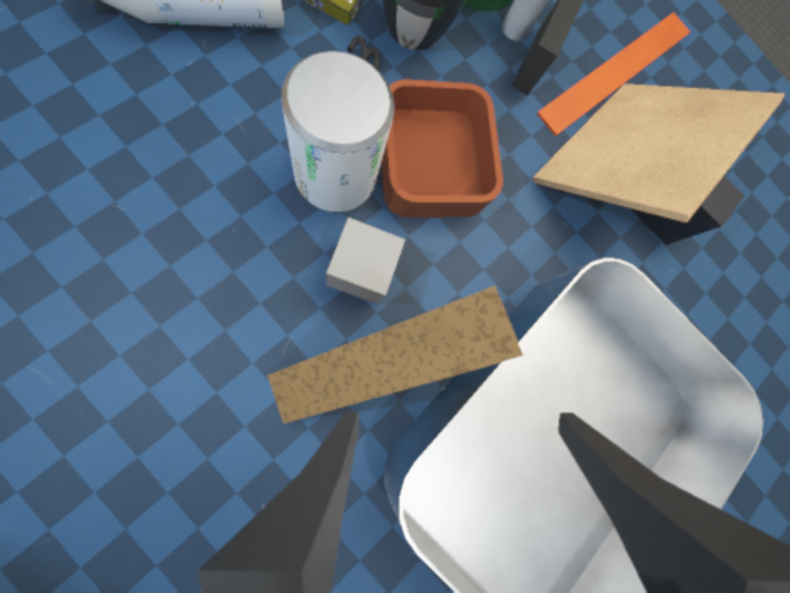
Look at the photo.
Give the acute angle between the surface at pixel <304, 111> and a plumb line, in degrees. 90°.
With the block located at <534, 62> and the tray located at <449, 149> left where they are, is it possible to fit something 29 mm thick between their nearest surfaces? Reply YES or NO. YES.
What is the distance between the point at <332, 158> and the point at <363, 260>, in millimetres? 79 mm.
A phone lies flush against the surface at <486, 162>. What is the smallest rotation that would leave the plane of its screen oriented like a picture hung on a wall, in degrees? 2°.
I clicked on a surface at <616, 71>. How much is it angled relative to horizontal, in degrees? 0°.
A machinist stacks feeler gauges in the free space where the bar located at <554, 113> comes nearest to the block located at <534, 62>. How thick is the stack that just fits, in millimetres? 21 mm.
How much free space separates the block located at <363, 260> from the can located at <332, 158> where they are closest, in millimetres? 22 mm.
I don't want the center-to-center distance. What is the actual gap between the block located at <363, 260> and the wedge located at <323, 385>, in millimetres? 25 mm.
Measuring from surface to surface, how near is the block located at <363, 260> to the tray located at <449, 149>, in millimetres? 39 mm.
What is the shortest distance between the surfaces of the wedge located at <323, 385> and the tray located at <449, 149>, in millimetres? 94 mm.
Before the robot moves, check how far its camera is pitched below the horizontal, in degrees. 76°.
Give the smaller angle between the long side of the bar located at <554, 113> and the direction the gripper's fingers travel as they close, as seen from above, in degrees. 40°.
